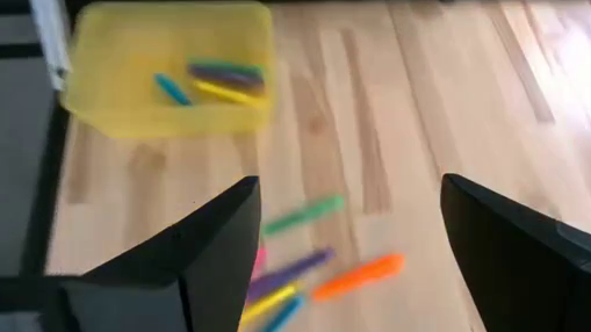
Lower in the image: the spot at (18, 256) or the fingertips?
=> the spot at (18, 256)
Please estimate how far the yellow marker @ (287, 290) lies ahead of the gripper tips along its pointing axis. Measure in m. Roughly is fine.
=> 0.17 m
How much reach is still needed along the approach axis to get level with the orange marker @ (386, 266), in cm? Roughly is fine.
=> 19 cm
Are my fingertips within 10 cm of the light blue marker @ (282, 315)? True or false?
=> false
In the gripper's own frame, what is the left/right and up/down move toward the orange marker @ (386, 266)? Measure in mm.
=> 48 mm to the right, 185 mm down
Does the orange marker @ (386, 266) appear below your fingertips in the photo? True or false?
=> true
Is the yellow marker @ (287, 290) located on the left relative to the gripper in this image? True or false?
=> true
